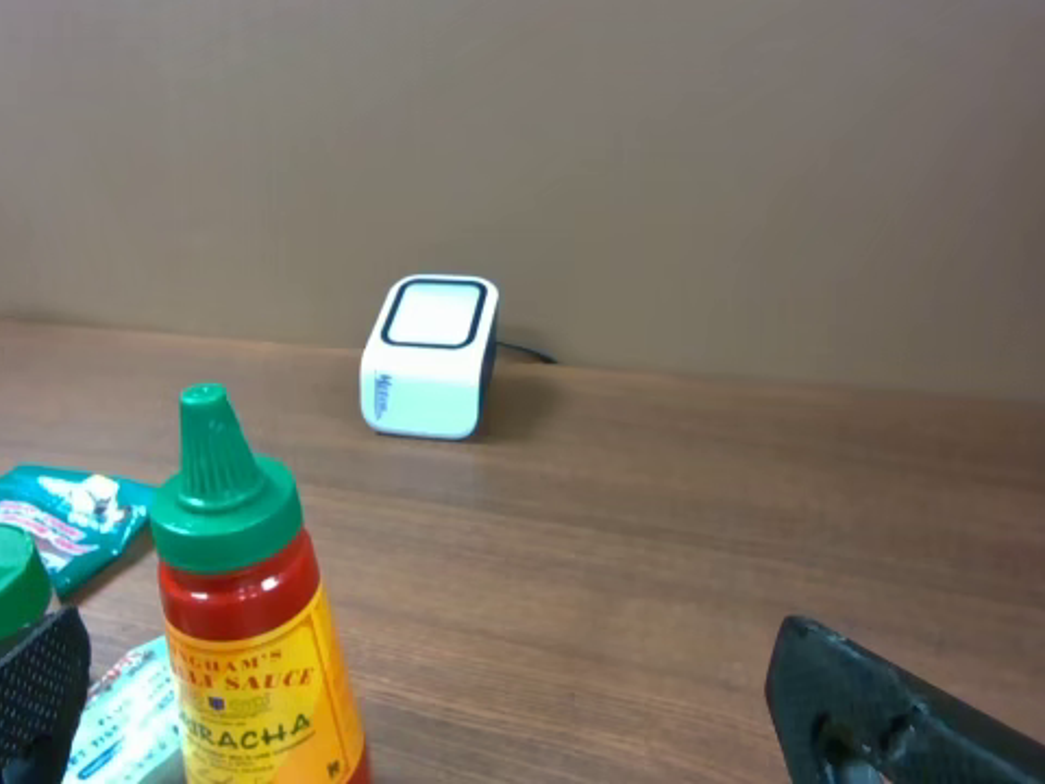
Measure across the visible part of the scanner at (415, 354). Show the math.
Real size ≈ 9.5 cm
Endpoints: (365, 351), (493, 361)
Size in pixels = √((493 - 365)² + (361 - 351)²) = 128 px
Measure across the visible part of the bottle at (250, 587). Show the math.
Real size ≈ 4.3 cm
Endpoints: (161, 600), (319, 578)
Size in pixels = √((319 - 161)² + (600 - 578)²) = 160 px
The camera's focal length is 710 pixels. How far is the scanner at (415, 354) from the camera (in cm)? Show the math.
Depth = focal length · real size / size in pixels = 710 · 9.5 / 128 = 52.7 cm
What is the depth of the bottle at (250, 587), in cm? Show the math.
Depth = focal length · real size / size in pixels = 710 · 4.3 / 160 = 19.1 cm
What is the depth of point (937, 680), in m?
0.312
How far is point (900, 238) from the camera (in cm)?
52.4
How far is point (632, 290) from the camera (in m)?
0.600
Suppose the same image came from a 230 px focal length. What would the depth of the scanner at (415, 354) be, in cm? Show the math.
Depth = focal length · real size / size in pixels = 230 · 9.5 / 128 = 17.1 cm
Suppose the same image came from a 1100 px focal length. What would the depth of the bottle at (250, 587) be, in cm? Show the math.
Depth = focal length · real size / size in pixels = 1100 · 4.3 / 160 = 29.6 cm
